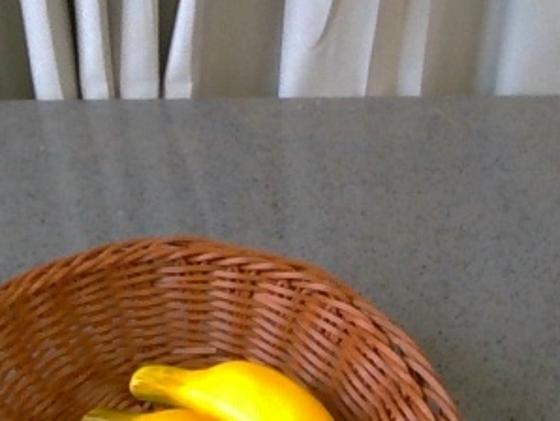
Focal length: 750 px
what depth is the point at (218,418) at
33.5 centimeters

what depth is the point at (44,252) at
48.2 centimeters

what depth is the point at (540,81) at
64.8 centimeters

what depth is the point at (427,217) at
51.9 centimeters

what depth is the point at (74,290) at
37.4 centimeters

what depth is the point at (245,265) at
37.3 centimeters

